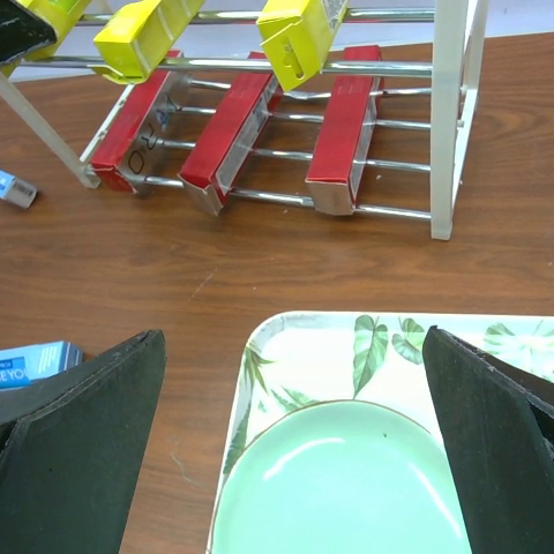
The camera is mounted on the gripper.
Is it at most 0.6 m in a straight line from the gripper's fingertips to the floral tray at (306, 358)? yes
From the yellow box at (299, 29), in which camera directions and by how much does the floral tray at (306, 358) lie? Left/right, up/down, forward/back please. 0.007 m right, then 0.223 m down, then 0.139 m forward
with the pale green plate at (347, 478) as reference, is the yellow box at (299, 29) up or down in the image up
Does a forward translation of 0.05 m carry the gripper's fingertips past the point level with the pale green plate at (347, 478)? yes
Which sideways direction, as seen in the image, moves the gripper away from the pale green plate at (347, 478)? left
